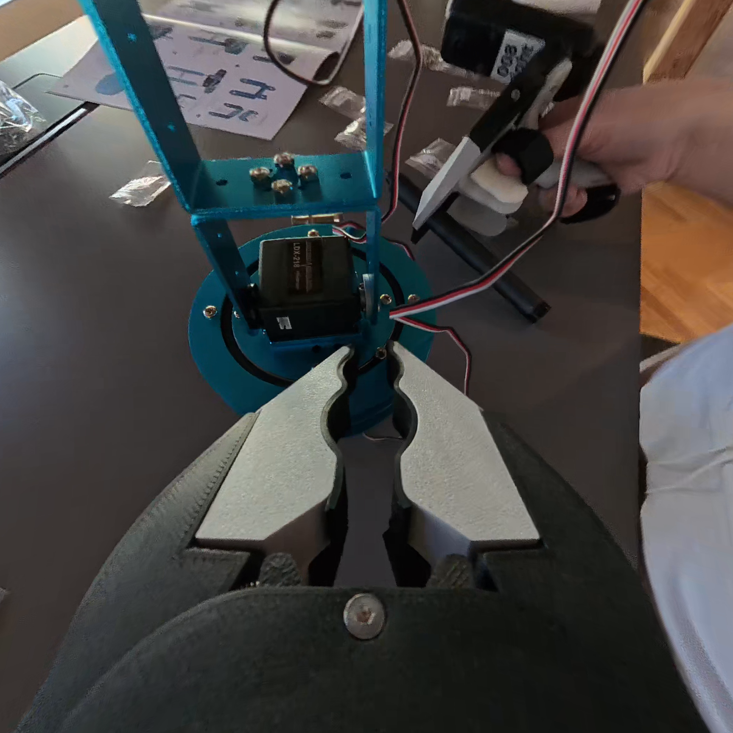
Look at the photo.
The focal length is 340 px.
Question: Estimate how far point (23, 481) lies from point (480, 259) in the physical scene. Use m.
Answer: 0.33 m.

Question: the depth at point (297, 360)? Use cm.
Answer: 16 cm.

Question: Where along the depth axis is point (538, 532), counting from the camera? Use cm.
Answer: 6 cm.

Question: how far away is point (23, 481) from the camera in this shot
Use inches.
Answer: 8 in.

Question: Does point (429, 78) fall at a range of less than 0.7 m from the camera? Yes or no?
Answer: Yes.

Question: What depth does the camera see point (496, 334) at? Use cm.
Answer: 25 cm.

